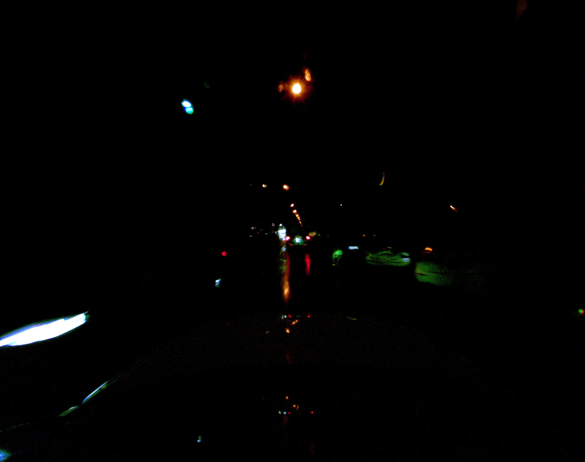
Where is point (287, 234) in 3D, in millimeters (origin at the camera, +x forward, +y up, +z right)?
(17266, -399, -730)

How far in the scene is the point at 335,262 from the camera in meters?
8.93

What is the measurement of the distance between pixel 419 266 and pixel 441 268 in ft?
1.34

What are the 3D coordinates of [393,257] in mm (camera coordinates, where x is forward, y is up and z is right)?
(6608, -837, 2935)

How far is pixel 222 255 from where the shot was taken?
6.19 metres

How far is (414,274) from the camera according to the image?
464 cm

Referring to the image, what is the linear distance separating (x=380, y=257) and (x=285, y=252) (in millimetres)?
8718

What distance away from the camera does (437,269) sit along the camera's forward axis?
14.2 feet

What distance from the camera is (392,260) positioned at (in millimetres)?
6583

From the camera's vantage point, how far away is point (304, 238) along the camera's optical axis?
17.2 metres

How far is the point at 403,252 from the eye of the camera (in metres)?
6.44

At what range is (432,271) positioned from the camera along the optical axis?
4.40 m

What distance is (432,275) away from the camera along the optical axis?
436 centimetres

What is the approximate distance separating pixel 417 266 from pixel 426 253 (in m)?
0.34

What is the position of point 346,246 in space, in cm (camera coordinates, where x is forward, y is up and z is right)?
(993, -76, 227)
